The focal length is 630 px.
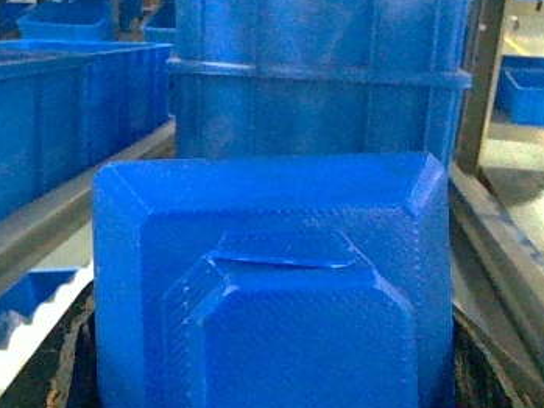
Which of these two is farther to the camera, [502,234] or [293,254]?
[502,234]

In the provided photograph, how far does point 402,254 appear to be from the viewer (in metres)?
0.075

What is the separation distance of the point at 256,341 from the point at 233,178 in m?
0.022

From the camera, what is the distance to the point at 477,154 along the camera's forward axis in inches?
40.00

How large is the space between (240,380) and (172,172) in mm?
28

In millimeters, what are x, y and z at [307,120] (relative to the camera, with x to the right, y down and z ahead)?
(42, -102, 774)

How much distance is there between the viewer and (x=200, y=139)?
798 mm

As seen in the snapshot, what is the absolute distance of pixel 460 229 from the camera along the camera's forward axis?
728 mm

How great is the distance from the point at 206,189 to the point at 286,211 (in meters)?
0.010

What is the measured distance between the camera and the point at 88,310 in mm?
80

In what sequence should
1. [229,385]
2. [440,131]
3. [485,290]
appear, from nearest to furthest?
[229,385] < [485,290] < [440,131]

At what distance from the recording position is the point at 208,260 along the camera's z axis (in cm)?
7.0

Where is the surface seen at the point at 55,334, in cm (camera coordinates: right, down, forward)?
(-2.6, 1.6, 7.4)

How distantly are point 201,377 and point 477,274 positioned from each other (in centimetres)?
64.5

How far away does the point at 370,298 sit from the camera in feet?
0.230

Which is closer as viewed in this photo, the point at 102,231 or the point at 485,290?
the point at 102,231

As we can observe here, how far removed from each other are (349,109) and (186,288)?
712 mm

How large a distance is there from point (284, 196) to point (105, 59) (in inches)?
32.66

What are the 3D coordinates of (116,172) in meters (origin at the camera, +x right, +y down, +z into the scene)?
(-0.020, -0.004, 0.079)

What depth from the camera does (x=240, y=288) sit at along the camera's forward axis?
0.218 ft

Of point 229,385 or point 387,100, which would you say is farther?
point 387,100

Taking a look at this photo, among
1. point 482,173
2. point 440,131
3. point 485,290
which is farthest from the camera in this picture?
point 482,173

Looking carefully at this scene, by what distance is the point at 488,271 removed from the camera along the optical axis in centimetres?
65.4
